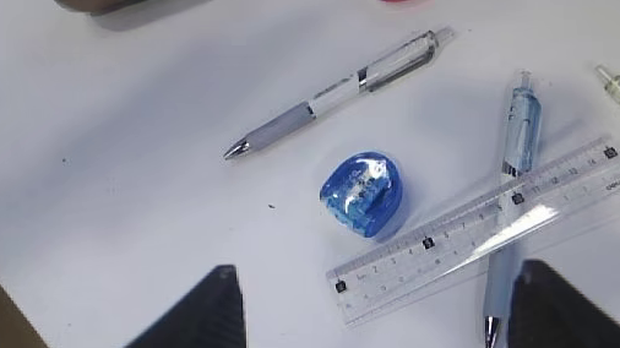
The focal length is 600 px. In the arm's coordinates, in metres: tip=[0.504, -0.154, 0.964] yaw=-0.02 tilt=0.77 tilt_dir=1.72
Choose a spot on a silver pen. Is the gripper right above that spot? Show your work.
Silver pen: pixel (420, 50)
Going straight down, the gripper lands at: (428, 323)
Offset right in the image ≈ 0.002 m
Offset up in the image ≈ 0.151 m
Image right, in the arm's axes = (cos(yaw), sin(yaw)) = (cos(-0.02), sin(-0.02)) = (1.000, -0.020)
Image up, in the arm's axes = (-sin(yaw), cos(yaw)) = (0.020, 1.000)
Move = offset right × image right + offset up × image up = 0.002 × (1.000, -0.020) + 0.151 × (0.020, 1.000) = (0.005, 0.151) m
Goal = tip + move = (0.504, -0.154) + (0.005, 0.151) = (0.509, -0.003) m
Length of the move = √(0.005² + 0.151²) = 0.151 m
Lined up (within 0.02 m)? 0.151 ≥ 0.02, so no
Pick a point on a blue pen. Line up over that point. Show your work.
Blue pen: pixel (525, 118)
Going straight down, the gripper lands at: (428, 323)
Offset right in the image ≈ 0.056 m
Offset up in the image ≈ 0.103 m
Image right, in the arm's axes = (cos(yaw), sin(yaw)) = (cos(-0.02), sin(-0.02)) = (1.000, -0.020)
Image up, in the arm's axes = (-sin(yaw), cos(yaw)) = (0.020, 1.000)
Move = offset right × image right + offset up × image up = 0.056 × (1.000, -0.020) + 0.103 × (0.020, 1.000) = (0.058, 0.102) m
Goal = tip + move = (0.504, -0.154) + (0.058, 0.102) = (0.562, -0.052) m
Length of the move = √(0.058² + 0.102²) = 0.117 m
Lined up before moving (within 0.02 m)? 0.117 ≥ 0.02, so no
